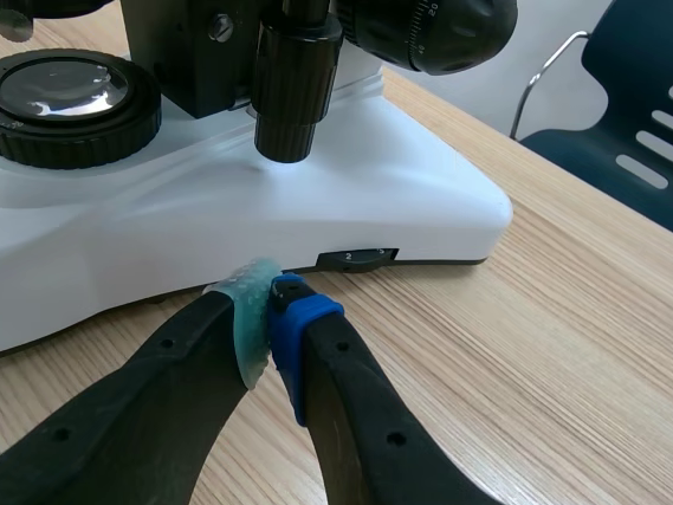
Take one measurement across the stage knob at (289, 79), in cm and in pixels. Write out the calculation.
Physical size ~ 2.6 cm
Endpoints: (253, 75), (333, 84)
Size in pixels = sqrt((333 - 253)**2 + (84 - 75)**2) = 81 px
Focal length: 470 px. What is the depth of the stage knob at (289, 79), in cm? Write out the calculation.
Distance = focal length * physical size / size in pixels = 470 * 2.6 / 81 = 15.1 cm
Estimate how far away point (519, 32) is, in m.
0.95
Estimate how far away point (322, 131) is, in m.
0.22
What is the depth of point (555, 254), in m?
0.29
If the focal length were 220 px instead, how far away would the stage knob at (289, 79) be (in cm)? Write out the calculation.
Distance = focal length * physical size / size in pixels = 220 * 2.6 / 81 = 7.1 cm
